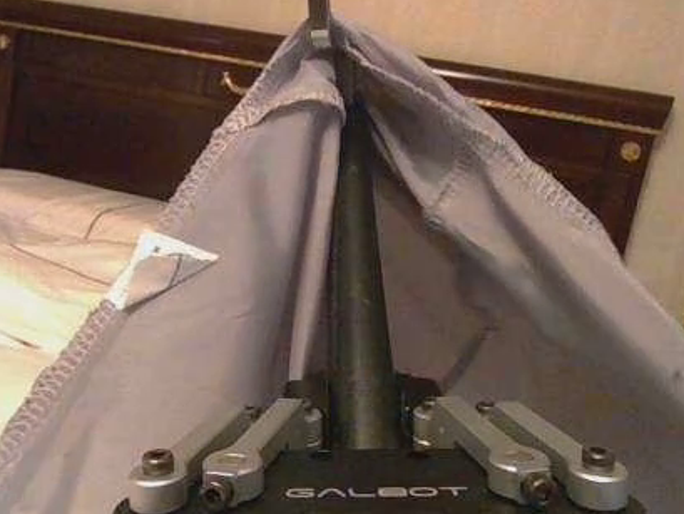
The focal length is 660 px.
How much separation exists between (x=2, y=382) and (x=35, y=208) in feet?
3.375

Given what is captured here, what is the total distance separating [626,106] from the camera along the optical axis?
1.581 m

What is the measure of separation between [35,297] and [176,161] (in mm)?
1098

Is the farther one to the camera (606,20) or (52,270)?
(606,20)

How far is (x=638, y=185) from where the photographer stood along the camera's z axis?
1.611m

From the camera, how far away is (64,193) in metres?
1.728

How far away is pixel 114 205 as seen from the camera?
5.547ft

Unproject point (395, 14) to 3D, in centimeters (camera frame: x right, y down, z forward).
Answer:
(14.4, -65.6, 176.7)

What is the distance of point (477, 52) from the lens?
1.723 meters

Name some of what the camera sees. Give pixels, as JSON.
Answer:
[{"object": "clothes hanger", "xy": [343, 82]}]

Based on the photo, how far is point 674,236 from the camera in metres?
1.645

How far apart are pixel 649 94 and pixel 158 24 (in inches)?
52.30

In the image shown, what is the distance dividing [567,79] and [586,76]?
4.4 centimetres

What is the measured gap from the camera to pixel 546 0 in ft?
5.479

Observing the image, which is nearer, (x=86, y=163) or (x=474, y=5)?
(x=474, y=5)

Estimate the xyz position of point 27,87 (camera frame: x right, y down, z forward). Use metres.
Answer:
(-0.985, -0.530, 2.012)

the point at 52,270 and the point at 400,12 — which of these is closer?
the point at 52,270

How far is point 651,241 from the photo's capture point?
5.435 ft
